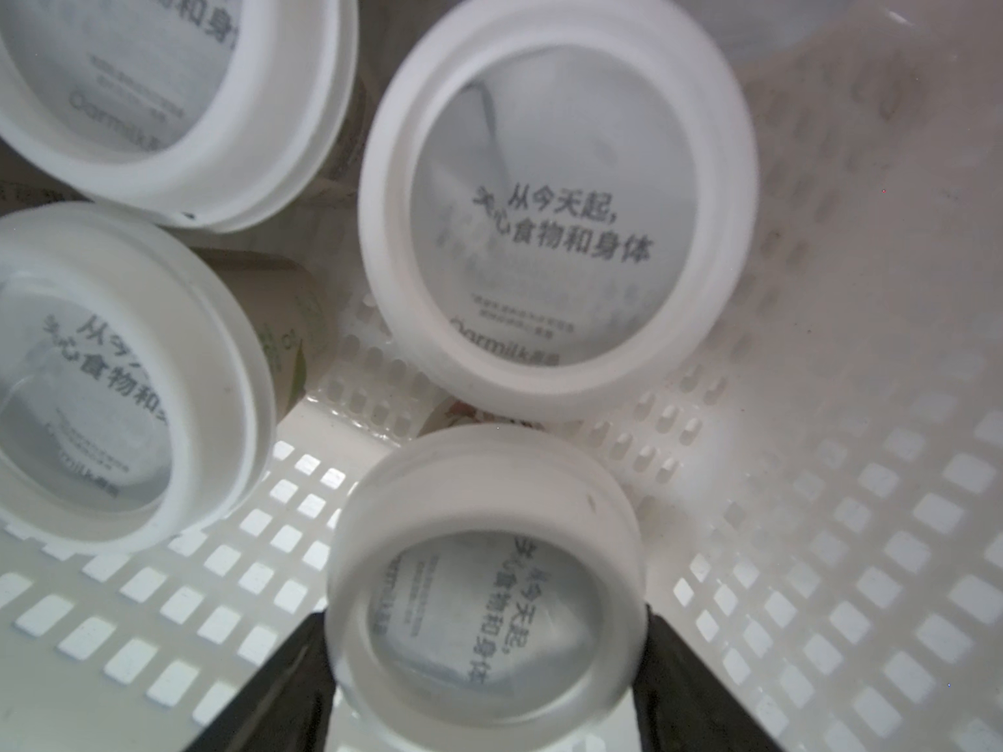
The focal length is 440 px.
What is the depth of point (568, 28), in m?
0.071
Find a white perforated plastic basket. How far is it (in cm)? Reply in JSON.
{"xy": [856, 467], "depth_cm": 11.8}
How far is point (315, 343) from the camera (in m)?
0.136
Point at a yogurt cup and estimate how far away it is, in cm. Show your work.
Location: (101, 389)
Edge pixels: (50, 543), (148, 225)
Span in the image = √((148 - 50)² + (543 - 225)²) = 333 px
True span ≈ 6.8 cm
Distance from the camera = focal length · true span / span in the image = 440 · 6.8 / 333 = 9.0 cm
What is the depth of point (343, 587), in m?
0.079
